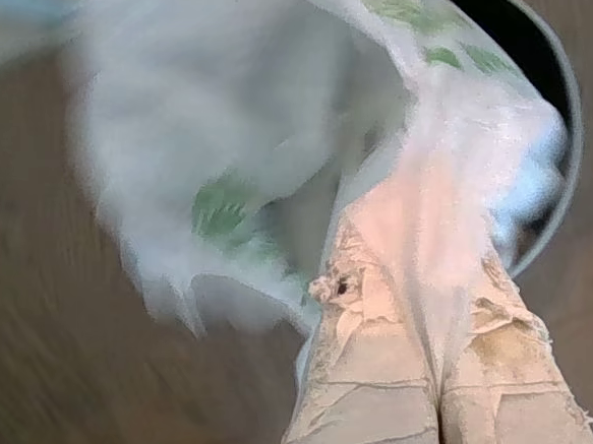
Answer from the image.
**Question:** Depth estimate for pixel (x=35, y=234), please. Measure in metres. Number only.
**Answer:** 0.697

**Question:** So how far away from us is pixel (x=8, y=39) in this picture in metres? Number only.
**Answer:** 0.675

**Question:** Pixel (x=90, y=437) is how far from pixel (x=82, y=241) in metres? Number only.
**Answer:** 0.215

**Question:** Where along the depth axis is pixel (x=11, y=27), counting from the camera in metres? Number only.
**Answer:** 0.674

